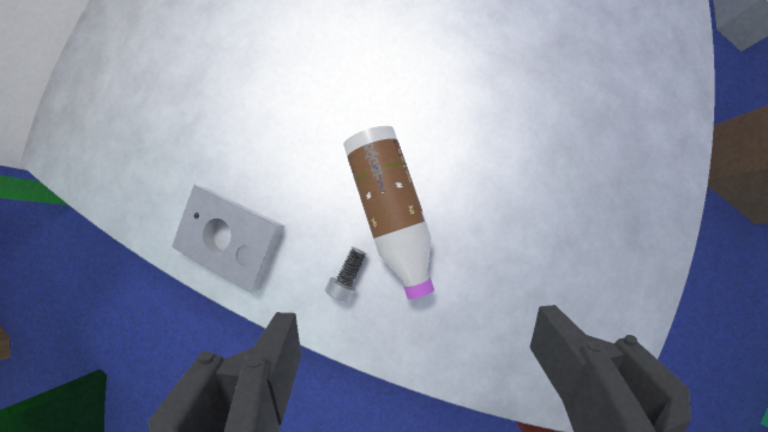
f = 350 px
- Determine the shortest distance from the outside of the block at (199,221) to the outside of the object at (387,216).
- 96 mm
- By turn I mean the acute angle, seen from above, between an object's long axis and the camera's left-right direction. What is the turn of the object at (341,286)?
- 64°
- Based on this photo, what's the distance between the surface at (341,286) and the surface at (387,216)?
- 91 mm
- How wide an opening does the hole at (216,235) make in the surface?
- 40 mm
